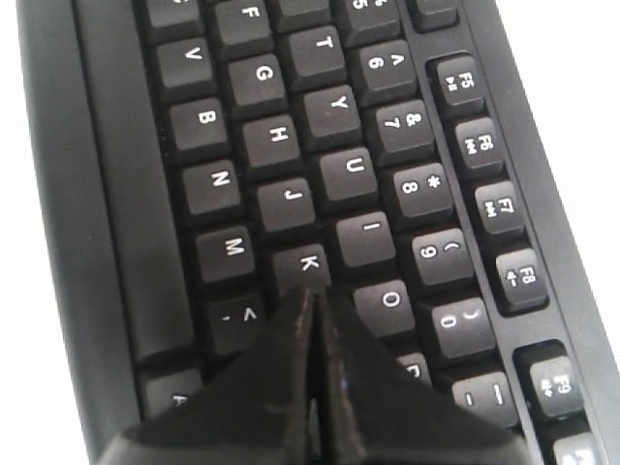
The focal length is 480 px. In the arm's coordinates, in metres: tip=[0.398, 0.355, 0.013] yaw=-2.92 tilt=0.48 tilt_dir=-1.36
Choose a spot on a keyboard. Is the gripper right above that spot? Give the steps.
Keyboard: at (246, 150)
Spot straight below the gripper: (314, 343)
Error right in the picture ≈ -0.020 m
Error up in the picture ≈ 0.053 m
Picture right, in the arm's axes = (cos(yaw), sin(yaw)) = (cos(-2.92), sin(-2.92)) = (-0.976, -0.220)
Picture up, in the arm's axes = (-sin(yaw), cos(yaw)) = (0.220, -0.976)
Move = error right × picture right + error up × picture up = -0.020 × (-0.976, -0.220) + 0.053 × (0.220, -0.976) = (0.031, -0.047) m
Target = tip + move = (0.398, 0.355) + (0.031, -0.047) = (0.429, 0.308) m
Distance to move = √(0.031² + (-0.047)²) = 0.056 m
Lined up (within 0.02 m)? 0.056 ≥ 0.02, so no
